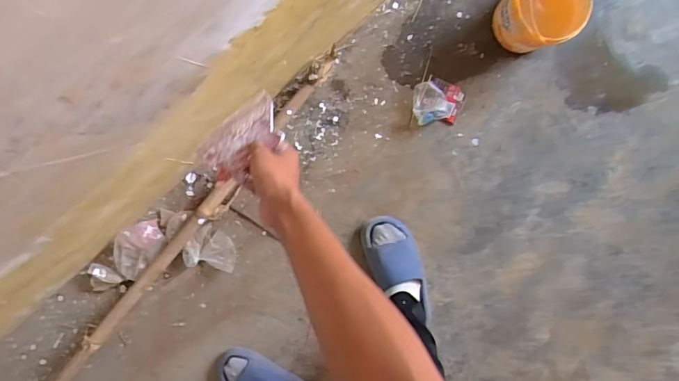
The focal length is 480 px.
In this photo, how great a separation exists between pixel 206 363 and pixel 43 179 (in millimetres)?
818

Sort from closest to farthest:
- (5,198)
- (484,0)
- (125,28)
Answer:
1. (125,28)
2. (5,198)
3. (484,0)

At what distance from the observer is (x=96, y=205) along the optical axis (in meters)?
0.711

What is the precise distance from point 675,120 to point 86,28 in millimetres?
1274

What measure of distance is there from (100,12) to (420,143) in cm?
89.3

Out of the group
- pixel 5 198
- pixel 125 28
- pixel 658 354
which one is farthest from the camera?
pixel 658 354

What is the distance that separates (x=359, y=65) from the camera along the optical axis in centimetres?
111.4

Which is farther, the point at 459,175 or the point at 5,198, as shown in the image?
the point at 459,175

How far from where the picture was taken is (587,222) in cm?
117.3

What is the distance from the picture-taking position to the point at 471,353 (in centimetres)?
118.0

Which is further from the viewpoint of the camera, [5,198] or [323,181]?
[323,181]

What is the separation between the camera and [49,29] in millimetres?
287

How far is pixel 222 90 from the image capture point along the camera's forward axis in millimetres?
697

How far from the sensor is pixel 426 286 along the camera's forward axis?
115.4cm

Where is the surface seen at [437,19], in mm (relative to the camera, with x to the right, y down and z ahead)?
(227, -394, 1113)

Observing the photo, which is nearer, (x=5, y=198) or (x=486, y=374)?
(x=5, y=198)

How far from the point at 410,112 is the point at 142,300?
2.548 feet

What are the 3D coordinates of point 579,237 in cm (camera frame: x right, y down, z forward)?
(58.2, 11.4, 116.7)

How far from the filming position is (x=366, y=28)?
1.105m

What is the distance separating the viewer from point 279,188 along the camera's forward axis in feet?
1.714

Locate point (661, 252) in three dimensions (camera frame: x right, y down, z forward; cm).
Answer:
(77.8, 15.0, 116.3)

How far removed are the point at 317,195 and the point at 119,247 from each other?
1.522ft

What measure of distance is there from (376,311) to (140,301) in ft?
3.050
